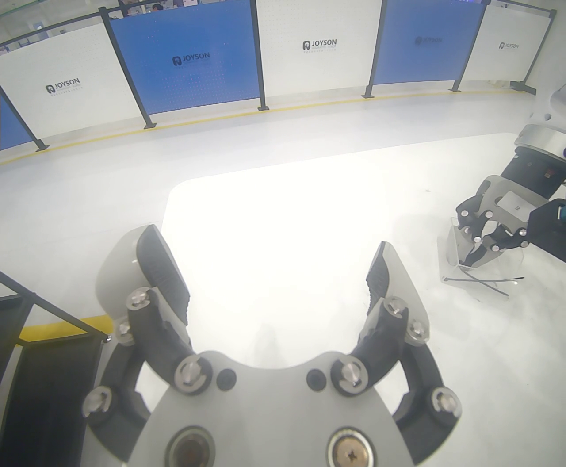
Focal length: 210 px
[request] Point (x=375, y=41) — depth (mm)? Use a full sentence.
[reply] From the viewpoint of this photo, point (x=375, y=41) is 2428mm away.
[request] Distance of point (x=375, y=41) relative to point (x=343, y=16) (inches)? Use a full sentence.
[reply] Measured point to point, point (x=343, y=16) and point (x=375, y=41) are 20.6in apart.
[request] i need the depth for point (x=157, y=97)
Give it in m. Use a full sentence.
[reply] The estimated depth of point (x=157, y=97) from the camera is 2.495m.
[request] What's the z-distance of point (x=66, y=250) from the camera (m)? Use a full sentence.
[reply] The distance between the lens and point (x=66, y=250) is 1.476m.
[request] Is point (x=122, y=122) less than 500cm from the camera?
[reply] Yes.
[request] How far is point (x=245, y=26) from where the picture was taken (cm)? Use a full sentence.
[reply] From the lens, point (x=245, y=26) is about 212.0cm away.
